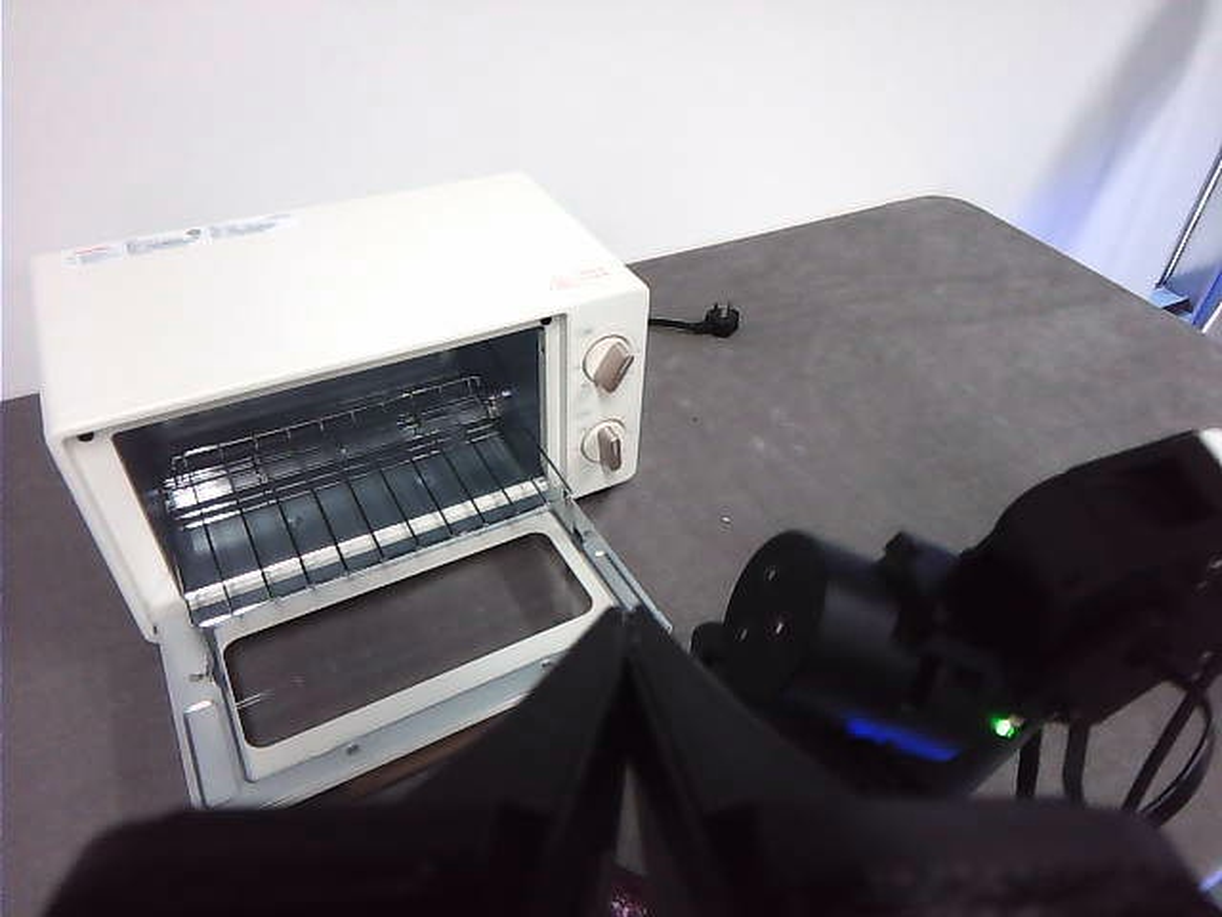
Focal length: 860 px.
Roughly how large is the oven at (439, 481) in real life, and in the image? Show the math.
True size ~ 35.8 cm
Edge pixels: (95, 537), (636, 450)
Size in pixels = sqrt((636 - 95)**2 + (537 - 450)**2) = 548 px
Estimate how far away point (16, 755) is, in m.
0.525
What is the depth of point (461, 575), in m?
0.648
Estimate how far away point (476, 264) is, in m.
0.586
